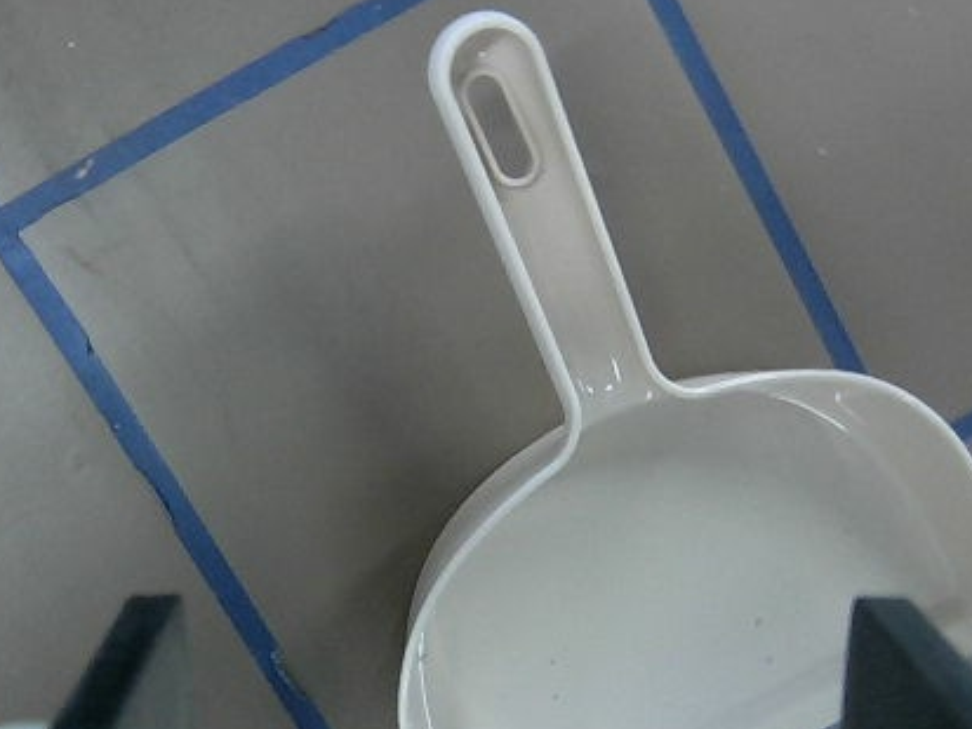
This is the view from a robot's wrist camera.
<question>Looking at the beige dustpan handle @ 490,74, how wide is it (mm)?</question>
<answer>37</answer>
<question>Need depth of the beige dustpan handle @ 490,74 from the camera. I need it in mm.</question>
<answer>375</answer>
